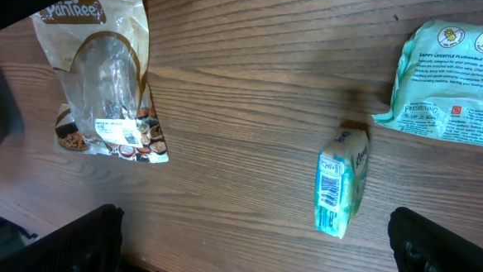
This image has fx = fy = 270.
How much do the fingers need to go left or right to get in line with the snack bag at (104, 82)? A rough figure will do. left: 18 cm
How much do the fingers need to go left or right to get in line with the small teal pack at (341, 180)? A rough figure will do. right: 5 cm
How much do the fingers need to go left or right to get in line with the wipes packet at (463, 82)? A rough figure will do. right: 12 cm
Gripper-frame vertical error to the wipes packet at (463, 82)? A rough figure will do. up: 3 cm
Along the line the hand is pointing, how far ahead of the fingertips does the snack bag at (104, 82) lie? A rough figure will do. 22 cm
Guess how far the small teal pack at (341, 180) is from the lens. A rough figure will do. 19 cm
if the hand moves 4.9 cm straight ahead, does it still fall short of the wipes packet at (463, 82)
(Y/N) Y
